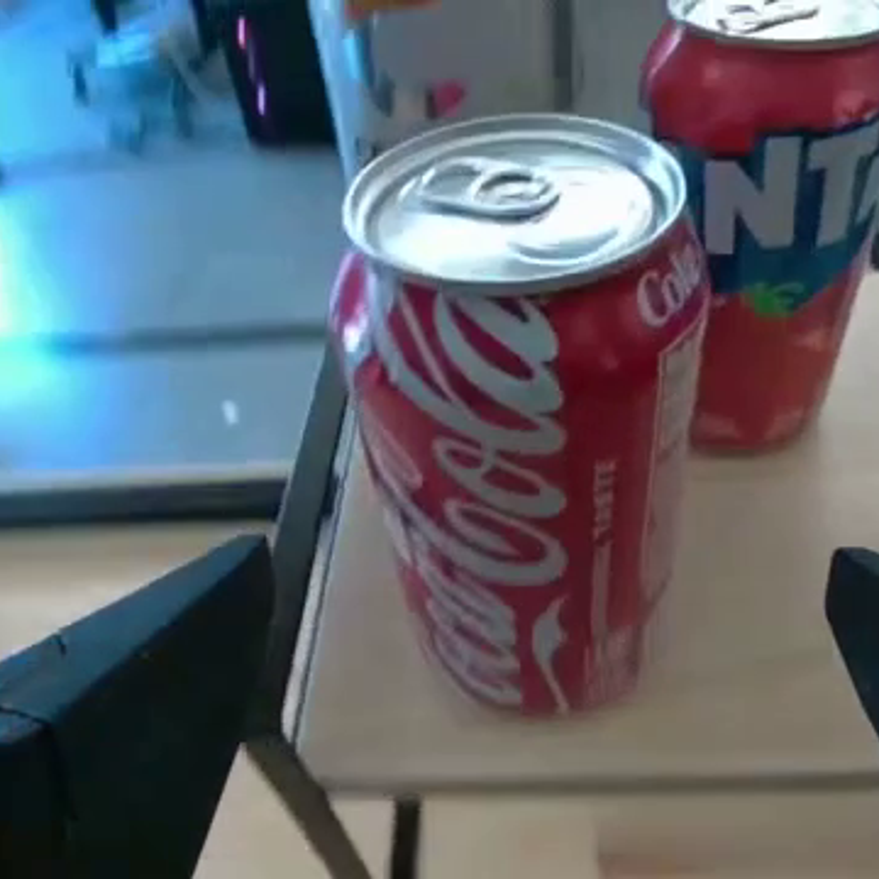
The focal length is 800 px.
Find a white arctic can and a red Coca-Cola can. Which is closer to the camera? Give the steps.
White arctic can: at (435, 62), depth: about 17.3 cm
Red Coca-Cola can: at (521, 289), depth: about 11.0 cm
Comparison: 11.0 < 17.3
Closer to the camera: red Coca-Cola can
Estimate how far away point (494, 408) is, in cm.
11.7
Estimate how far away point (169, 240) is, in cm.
244.1
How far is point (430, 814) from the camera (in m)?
0.324
